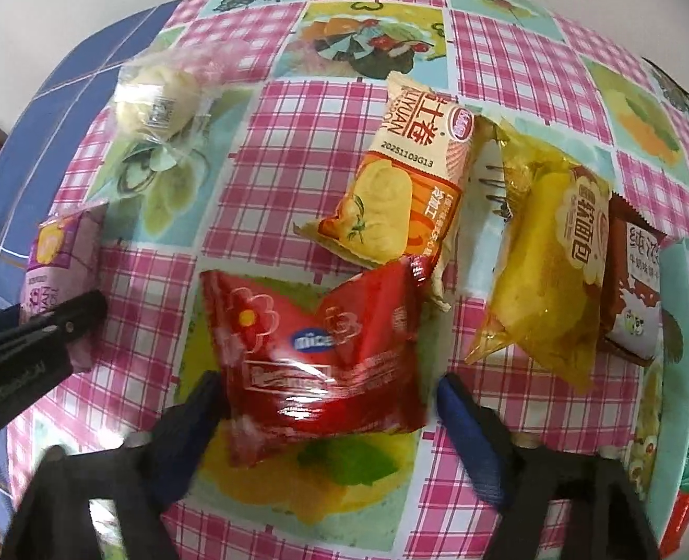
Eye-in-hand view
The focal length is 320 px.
Along the camera's viewing axis, point (x=362, y=122) is 6.4 in out.
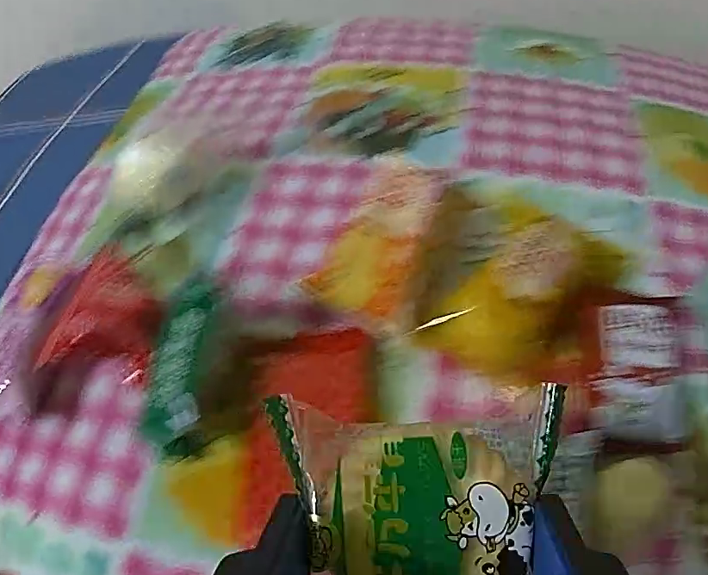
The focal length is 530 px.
Along the camera's viewing axis, point (x=427, y=435) is 4.3 in out.
